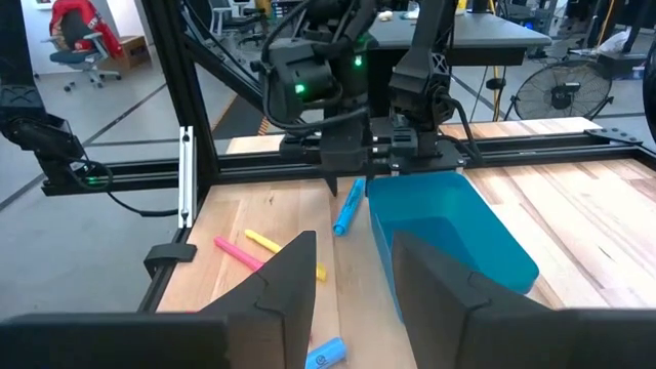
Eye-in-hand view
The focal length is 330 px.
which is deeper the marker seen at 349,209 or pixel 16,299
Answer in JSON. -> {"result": "pixel 16,299"}
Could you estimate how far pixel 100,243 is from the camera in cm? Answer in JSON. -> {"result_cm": 177}
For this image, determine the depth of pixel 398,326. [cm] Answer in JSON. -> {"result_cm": 33}
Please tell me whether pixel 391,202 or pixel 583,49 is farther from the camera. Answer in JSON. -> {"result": "pixel 583,49"}
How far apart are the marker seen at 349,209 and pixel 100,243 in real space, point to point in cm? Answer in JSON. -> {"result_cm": 182}
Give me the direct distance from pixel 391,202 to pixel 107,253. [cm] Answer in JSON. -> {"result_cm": 179}
